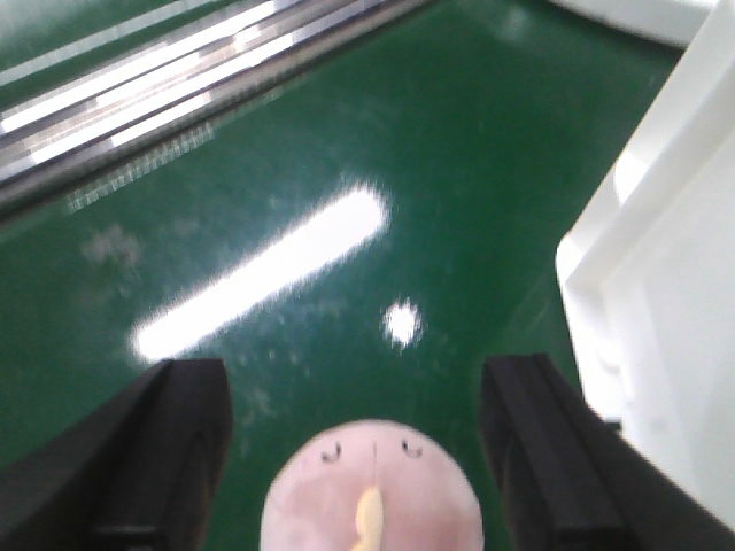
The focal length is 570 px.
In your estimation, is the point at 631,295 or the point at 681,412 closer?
the point at 681,412

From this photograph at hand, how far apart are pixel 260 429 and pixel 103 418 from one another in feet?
0.637

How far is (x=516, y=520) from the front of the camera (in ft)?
0.295

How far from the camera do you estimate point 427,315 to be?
0.297 meters

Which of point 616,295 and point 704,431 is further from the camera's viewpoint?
point 616,295

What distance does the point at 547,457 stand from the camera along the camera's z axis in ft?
0.270

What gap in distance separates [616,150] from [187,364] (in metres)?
0.316

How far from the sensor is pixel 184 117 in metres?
0.369

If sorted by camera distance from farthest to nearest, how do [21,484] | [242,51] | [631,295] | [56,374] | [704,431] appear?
[242,51], [56,374], [631,295], [704,431], [21,484]

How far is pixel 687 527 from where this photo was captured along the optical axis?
0.215ft

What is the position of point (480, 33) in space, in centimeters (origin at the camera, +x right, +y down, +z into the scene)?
(8.9, -15.2, 40.1)

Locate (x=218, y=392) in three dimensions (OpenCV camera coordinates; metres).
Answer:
(-0.025, 0.027, 0.107)

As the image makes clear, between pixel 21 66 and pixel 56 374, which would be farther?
pixel 21 66

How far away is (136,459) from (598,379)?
23.9 cm

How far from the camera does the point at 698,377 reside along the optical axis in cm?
21.1

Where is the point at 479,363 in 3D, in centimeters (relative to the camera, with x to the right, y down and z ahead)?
(6.3, 5.7, 28.4)

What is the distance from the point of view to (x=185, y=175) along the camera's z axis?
1.135 feet

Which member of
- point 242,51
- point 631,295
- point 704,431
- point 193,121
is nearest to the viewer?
point 704,431

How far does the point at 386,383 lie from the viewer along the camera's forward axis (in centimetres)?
28.0

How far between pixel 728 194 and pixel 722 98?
3.4 centimetres

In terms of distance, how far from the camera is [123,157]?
0.352 meters

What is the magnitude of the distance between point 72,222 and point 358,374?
18.8 centimetres

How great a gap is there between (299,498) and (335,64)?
0.287 meters
